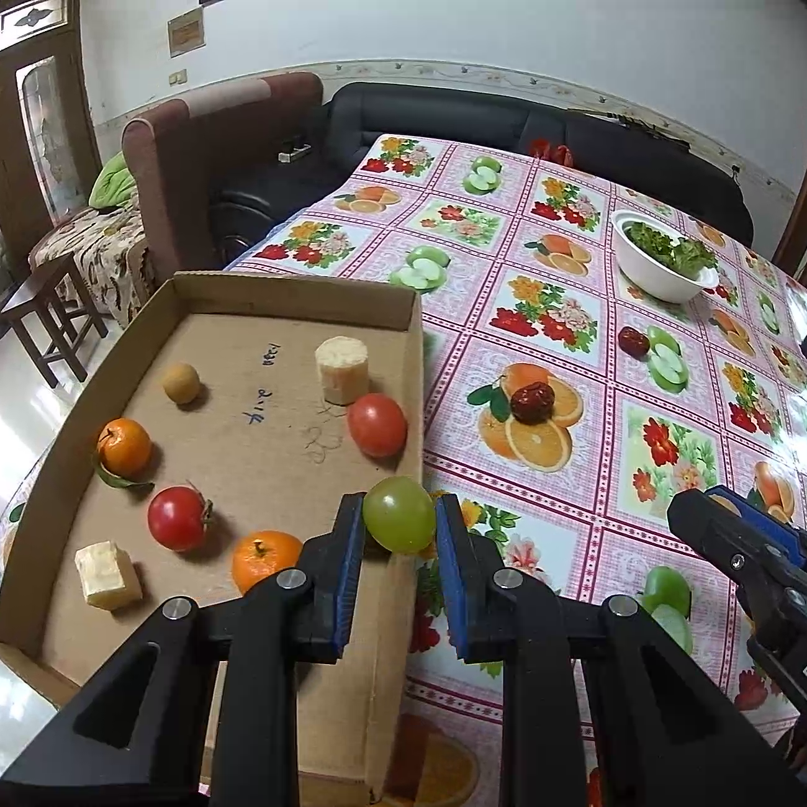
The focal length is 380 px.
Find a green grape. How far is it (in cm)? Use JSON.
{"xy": [398, 514], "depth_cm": 11.5}
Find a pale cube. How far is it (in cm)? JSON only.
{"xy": [107, 575], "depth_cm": 12.9}
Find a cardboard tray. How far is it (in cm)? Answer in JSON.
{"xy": [269, 297], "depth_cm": 27.5}
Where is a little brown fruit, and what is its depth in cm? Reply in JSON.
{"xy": [180, 383], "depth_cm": 21.4}
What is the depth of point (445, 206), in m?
0.435
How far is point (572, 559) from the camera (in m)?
0.185
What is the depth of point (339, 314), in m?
0.282
